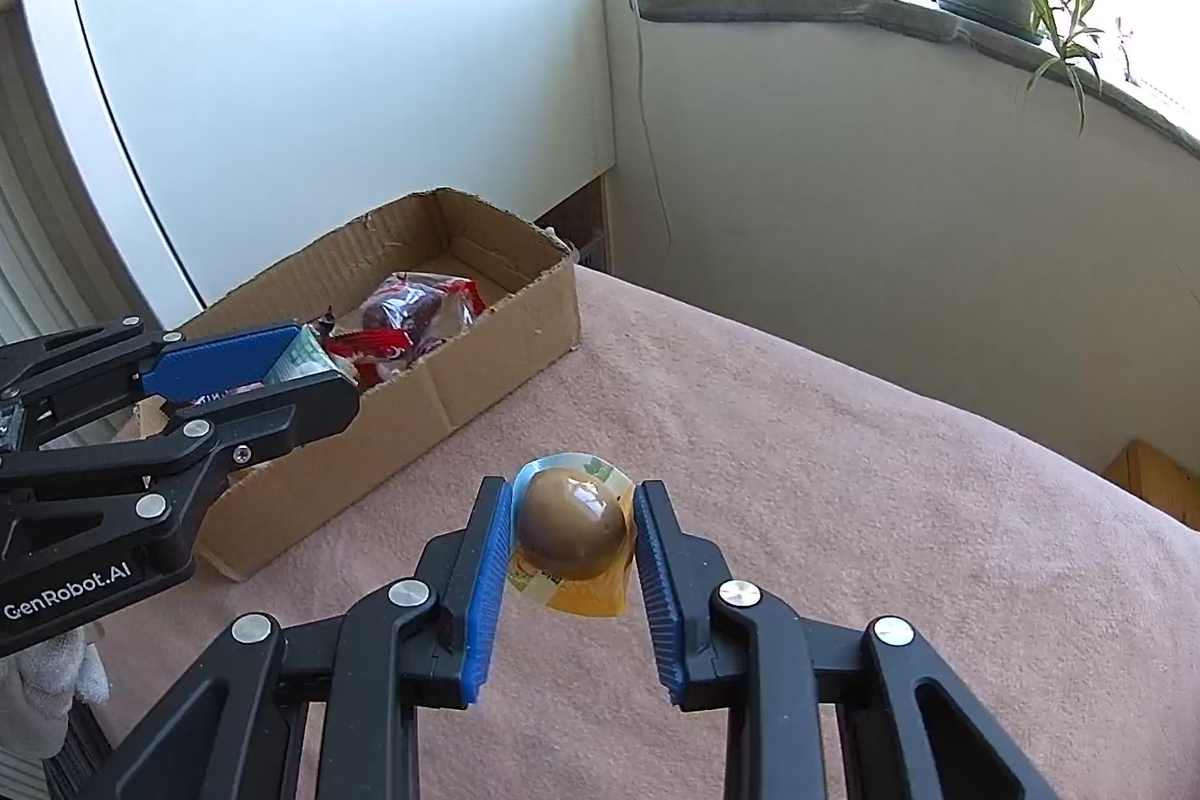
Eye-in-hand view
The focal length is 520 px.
the brown egg-shaped snack measured width - 2.5 cm
distance between the pink cloth at (688, 394) and the box at (287, 498) - 21.4 cm
